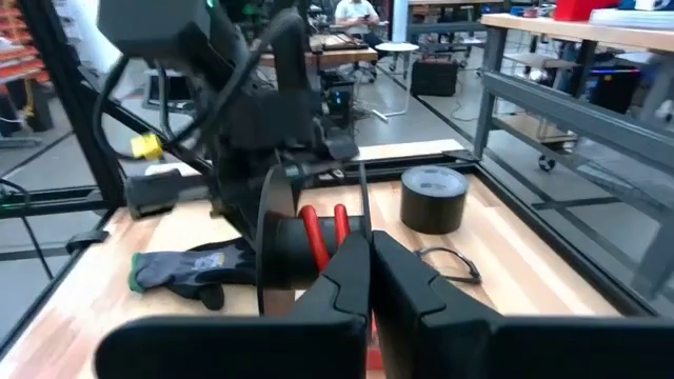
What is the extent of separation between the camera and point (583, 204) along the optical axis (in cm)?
200.1

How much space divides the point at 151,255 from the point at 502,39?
2.061 m

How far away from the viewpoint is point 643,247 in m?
1.650

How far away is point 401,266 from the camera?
78mm

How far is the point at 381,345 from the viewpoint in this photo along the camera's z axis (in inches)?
3.39

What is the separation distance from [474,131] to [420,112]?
684mm

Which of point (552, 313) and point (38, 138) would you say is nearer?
point (552, 313)

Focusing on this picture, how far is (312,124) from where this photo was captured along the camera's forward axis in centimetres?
22.7

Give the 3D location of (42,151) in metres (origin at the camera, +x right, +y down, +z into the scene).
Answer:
(-2.522, -0.305, 2.900)

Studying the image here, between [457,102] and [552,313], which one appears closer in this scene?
[552,313]

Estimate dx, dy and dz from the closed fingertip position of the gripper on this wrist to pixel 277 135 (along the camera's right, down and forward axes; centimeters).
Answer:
(-4.8, -5.2, 11.0)

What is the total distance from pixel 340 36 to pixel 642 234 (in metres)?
2.176

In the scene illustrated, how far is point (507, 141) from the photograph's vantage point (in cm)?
284.9

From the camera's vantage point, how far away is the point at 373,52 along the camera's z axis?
2137mm

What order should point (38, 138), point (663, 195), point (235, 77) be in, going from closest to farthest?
1. point (235, 77)
2. point (663, 195)
3. point (38, 138)

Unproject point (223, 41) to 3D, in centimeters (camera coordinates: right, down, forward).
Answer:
(-7.4, -9.6, 22.4)

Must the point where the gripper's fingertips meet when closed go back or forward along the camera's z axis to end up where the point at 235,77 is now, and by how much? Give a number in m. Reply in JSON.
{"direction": "forward", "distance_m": 0.129}

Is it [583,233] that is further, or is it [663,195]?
[583,233]

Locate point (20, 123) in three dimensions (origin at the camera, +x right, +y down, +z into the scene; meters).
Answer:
(-2.948, -0.588, 3.156)

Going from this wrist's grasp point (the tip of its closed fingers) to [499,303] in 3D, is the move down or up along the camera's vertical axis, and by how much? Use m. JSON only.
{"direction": "down", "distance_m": 0.130}

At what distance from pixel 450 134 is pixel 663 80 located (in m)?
1.622

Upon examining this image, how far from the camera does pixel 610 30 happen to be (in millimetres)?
1133

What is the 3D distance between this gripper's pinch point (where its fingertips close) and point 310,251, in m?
0.020

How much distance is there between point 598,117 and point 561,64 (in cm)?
56.8

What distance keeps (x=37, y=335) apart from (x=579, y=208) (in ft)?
7.787

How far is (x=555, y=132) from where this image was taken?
5.728 feet

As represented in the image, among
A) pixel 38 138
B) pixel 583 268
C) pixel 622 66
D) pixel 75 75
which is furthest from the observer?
pixel 38 138
